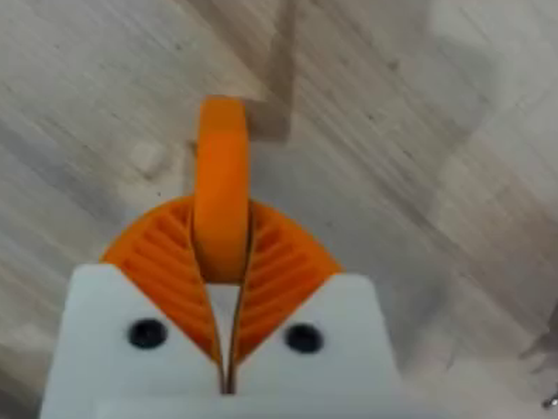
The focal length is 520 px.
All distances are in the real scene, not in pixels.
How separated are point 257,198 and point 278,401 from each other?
0.514ft

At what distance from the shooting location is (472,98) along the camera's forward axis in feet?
0.793

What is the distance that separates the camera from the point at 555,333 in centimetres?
30.0

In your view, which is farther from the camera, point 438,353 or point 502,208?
point 438,353

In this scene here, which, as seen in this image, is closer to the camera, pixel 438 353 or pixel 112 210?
pixel 112 210

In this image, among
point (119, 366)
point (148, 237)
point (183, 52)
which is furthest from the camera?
point (183, 52)

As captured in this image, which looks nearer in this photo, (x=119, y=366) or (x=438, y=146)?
(x=119, y=366)

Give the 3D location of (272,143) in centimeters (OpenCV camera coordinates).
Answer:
(-0.3, -3.2, 25.0)

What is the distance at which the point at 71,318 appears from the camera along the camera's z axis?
137 mm

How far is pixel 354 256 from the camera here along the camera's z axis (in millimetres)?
278

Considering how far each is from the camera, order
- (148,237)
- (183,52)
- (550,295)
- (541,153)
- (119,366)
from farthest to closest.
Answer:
(550,295)
(541,153)
(183,52)
(148,237)
(119,366)

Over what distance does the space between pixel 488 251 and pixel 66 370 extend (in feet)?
0.727

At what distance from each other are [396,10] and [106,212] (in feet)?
0.557

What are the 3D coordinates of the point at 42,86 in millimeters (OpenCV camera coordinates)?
(-113, -59, 236)

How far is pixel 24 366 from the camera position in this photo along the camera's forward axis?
314 millimetres

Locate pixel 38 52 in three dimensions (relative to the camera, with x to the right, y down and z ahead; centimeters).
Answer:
(-11.2, -7.3, 22.9)

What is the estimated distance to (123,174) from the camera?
0.840ft

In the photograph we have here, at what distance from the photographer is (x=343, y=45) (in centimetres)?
23.0

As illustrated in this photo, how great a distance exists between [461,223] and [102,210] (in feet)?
0.604

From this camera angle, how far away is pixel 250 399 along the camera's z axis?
0.113 meters

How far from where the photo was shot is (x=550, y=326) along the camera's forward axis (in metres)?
0.298

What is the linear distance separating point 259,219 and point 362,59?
0.096 metres

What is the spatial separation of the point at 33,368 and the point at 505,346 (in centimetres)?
28.3
